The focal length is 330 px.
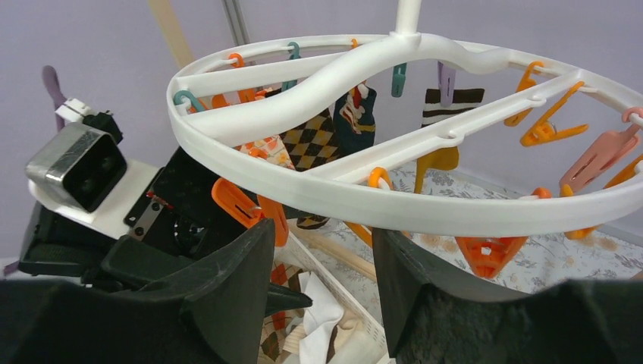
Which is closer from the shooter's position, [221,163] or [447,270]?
[447,270]

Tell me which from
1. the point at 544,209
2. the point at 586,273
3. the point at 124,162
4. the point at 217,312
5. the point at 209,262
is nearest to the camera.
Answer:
the point at 217,312

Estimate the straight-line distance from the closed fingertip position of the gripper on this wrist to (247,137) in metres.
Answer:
0.06

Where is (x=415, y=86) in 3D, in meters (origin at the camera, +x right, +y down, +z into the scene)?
(0.194, -0.213, 0.697)

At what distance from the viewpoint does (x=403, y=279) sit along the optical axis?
90mm

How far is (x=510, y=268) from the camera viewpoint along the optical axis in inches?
23.86

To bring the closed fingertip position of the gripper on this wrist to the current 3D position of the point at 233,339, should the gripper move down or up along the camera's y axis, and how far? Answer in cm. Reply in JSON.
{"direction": "down", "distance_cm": 2.2}

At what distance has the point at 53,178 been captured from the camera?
0.582 ft

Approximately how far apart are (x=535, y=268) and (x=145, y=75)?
2.900 feet

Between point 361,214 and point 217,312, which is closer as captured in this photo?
point 217,312

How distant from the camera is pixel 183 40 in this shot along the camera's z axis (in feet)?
1.53

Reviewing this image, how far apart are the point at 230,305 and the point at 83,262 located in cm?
23.6

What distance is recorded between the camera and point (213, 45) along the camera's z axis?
0.82 meters

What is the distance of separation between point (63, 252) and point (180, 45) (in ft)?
1.10

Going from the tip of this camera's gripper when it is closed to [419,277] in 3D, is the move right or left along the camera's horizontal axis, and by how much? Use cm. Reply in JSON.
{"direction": "right", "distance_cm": 2.4}

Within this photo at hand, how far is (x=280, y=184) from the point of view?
0.13m

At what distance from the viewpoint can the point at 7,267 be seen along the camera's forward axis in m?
0.28

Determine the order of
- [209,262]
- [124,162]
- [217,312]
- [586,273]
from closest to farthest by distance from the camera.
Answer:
[217,312] < [209,262] < [124,162] < [586,273]

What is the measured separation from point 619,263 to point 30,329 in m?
0.81

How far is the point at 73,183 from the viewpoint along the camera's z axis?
0.19 metres

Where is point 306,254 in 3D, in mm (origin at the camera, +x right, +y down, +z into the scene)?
(-32, 121, 581)

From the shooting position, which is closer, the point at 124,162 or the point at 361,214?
the point at 361,214

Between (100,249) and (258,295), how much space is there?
0.698 ft

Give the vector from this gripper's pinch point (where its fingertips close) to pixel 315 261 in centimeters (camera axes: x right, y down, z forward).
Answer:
(-1.4, 11.1, 41.5)

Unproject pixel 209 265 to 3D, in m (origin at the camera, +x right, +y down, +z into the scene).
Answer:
(-0.032, 0.022, 0.091)

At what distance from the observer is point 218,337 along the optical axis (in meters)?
0.07

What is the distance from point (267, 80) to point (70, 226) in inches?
7.17
